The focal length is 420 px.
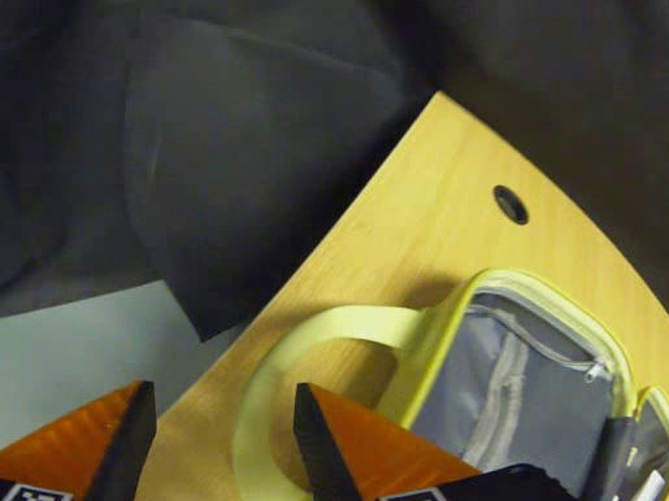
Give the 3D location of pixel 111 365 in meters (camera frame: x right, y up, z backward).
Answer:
(-0.463, -0.294, -0.769)

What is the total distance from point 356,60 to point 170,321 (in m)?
0.713

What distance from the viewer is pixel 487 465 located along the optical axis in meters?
0.296

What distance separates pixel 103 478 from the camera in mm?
77

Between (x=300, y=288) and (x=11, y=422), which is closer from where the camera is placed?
(x=300, y=288)

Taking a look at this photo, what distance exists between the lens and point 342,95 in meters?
0.601

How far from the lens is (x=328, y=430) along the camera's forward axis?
11.9 cm

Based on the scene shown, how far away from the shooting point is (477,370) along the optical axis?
0.334 meters

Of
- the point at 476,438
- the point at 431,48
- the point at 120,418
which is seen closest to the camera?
the point at 120,418

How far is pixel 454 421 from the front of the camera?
0.303 m

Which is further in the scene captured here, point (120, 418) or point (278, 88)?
point (278, 88)

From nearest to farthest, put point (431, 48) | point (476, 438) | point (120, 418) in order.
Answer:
1. point (120, 418)
2. point (476, 438)
3. point (431, 48)

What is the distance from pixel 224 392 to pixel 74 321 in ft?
2.392

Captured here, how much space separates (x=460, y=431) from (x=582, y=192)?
44.6 cm

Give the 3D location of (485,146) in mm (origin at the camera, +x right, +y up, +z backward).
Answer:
(213, 154, -529)

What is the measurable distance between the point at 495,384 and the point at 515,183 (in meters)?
0.307

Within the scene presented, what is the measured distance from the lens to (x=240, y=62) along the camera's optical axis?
1.765 ft

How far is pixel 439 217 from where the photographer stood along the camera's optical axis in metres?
0.420

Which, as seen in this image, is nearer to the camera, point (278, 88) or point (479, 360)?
point (479, 360)

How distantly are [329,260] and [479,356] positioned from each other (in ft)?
0.542

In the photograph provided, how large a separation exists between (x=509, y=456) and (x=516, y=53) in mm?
501

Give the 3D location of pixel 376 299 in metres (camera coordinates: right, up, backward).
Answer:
(0.035, -0.045, -0.336)

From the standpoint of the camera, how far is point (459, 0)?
1.375 ft
